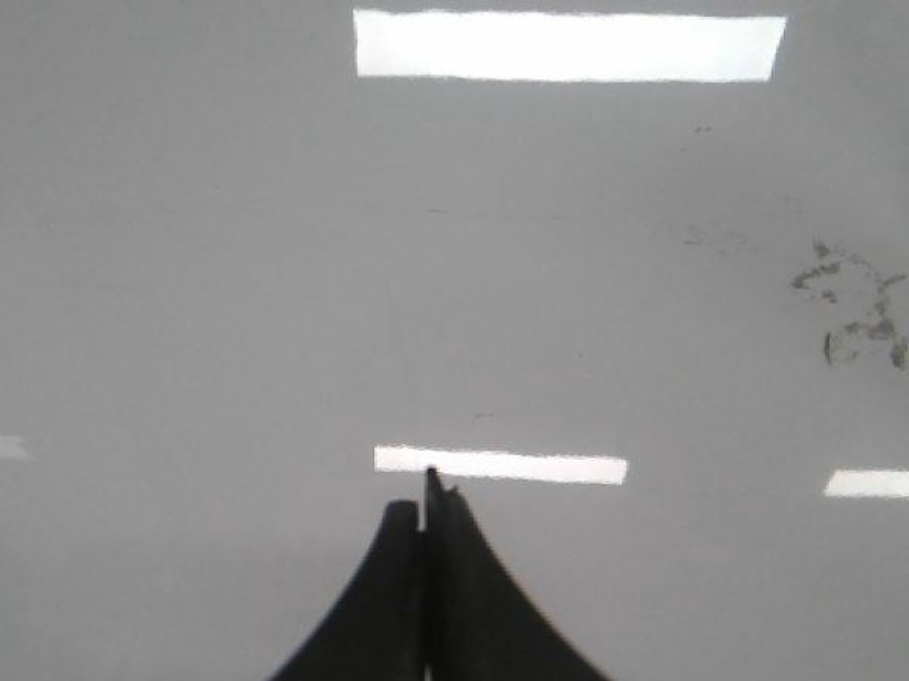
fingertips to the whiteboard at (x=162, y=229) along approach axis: 10.3in.
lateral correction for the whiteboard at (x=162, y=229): Left: 5.0in.
